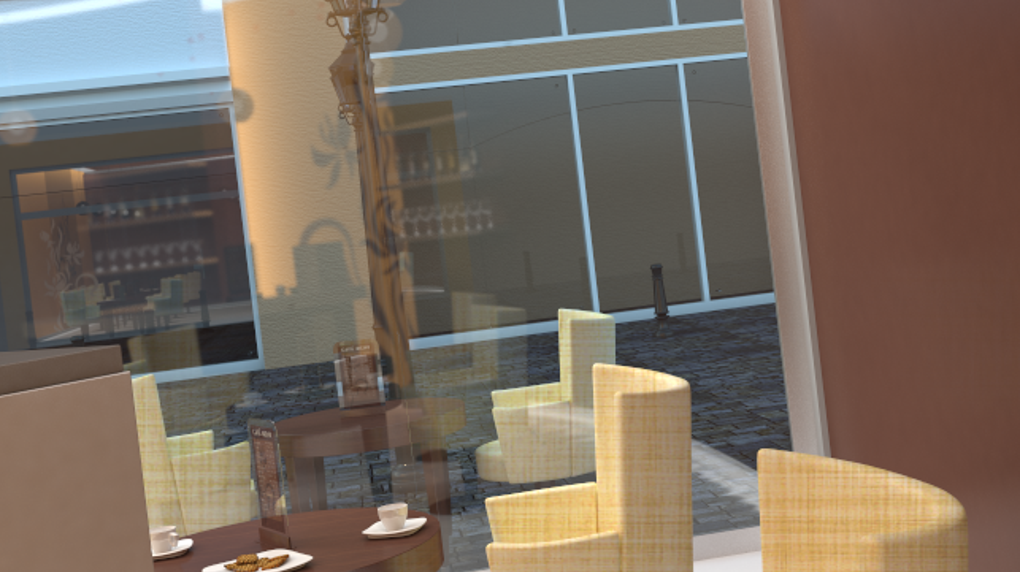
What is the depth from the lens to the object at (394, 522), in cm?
371.3
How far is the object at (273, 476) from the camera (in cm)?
373.9
